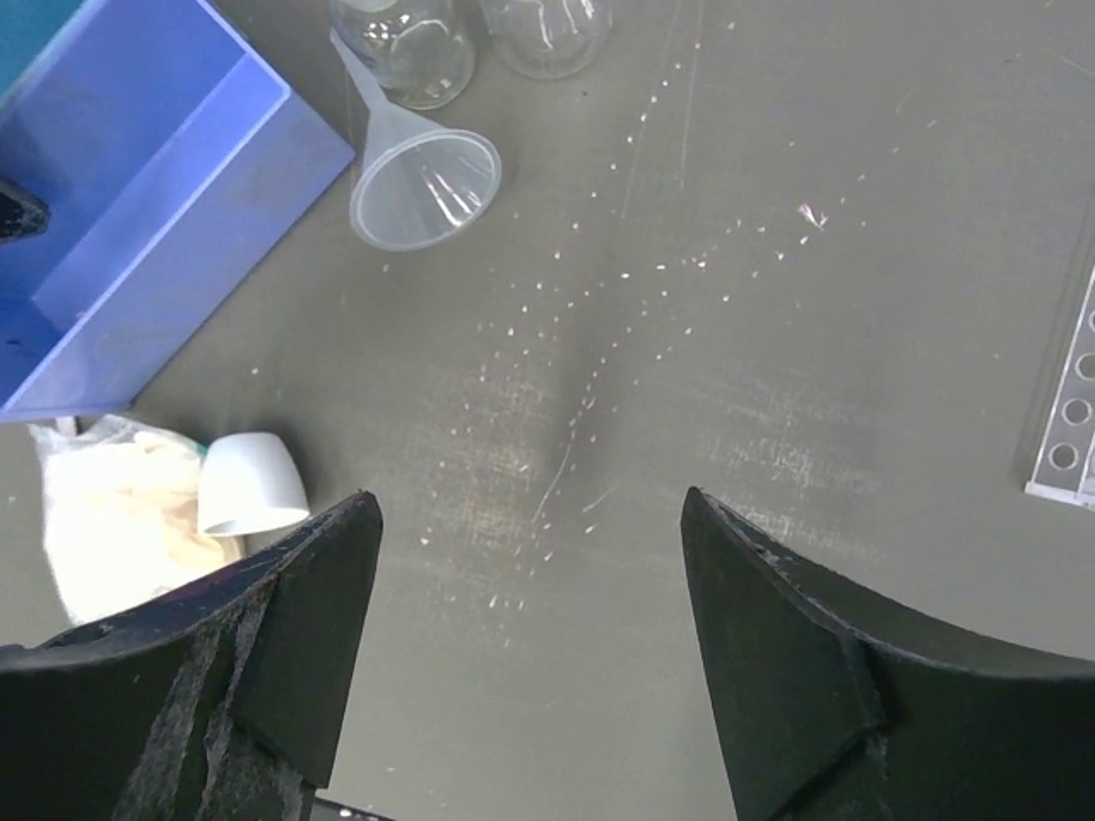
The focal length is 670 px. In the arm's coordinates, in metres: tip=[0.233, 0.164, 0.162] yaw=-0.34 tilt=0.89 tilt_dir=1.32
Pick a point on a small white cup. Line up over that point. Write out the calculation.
Small white cup: pixel (252, 484)
Going straight down, the gripper lands at: (574, 466)
Offset right in the picture ≈ -0.131 m
Offset up in the picture ≈ -0.007 m
Picture right, in the arm's axes = (cos(yaw), sin(yaw)) = (cos(-0.34), sin(-0.34)) = (0.943, -0.333)
Picture up, in the arm's axes = (-sin(yaw), cos(yaw)) = (0.333, 0.943)
Move = offset right * picture right + offset up * picture up = -0.131 * (0.943, -0.333) + (-0.007) * (0.333, 0.943) = (-0.126, 0.037) m
Goal = tip + move = (0.233, 0.164) + (-0.126, 0.037) = (0.107, 0.201) m
Length of the move = sqrt((-0.126)^2 + 0.037^2) = 0.131 m
Lined up before the move (within 0.02 m)? 0.131 >= 0.02, so no
